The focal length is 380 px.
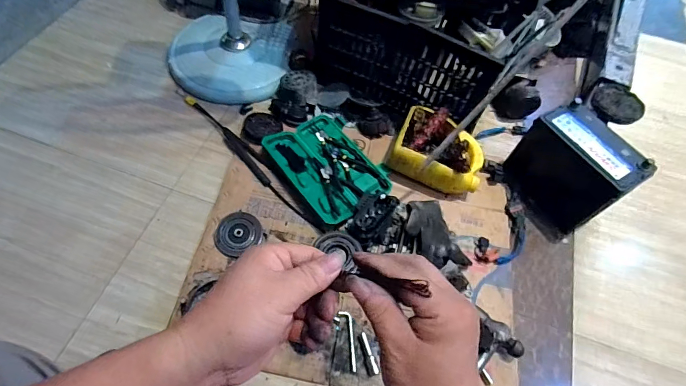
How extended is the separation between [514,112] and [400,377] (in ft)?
3.37

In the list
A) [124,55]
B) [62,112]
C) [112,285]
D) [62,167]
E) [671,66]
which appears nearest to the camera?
[112,285]

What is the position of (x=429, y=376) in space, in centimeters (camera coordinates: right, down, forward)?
(5.4, 11.6, 24.6)

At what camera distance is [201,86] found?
109.6 cm

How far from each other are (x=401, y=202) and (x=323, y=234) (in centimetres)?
21.1

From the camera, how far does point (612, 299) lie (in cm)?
88.4

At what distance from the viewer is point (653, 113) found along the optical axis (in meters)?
1.23

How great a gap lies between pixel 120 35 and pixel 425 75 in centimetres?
97.6

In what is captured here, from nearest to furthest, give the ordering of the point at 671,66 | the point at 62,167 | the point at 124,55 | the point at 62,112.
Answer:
the point at 62,167 < the point at 62,112 < the point at 124,55 < the point at 671,66

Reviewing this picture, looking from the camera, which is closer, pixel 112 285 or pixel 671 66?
pixel 112 285

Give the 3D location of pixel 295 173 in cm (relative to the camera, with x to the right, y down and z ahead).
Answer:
(-11.6, -4.6, 92.7)

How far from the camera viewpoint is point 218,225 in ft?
2.84

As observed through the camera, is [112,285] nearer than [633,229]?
Yes

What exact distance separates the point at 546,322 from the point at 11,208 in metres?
1.22

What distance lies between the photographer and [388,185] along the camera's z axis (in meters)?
0.93

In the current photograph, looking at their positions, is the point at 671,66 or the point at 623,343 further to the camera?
the point at 671,66

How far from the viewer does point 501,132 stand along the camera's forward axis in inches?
44.04

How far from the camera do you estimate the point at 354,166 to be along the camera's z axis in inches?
38.11

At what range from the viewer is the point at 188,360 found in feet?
0.75

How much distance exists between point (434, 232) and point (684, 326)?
581 millimetres

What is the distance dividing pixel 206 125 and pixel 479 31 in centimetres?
76.1

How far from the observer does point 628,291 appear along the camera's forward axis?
0.90 meters

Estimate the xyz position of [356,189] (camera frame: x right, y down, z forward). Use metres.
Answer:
(0.031, -0.009, 0.913)
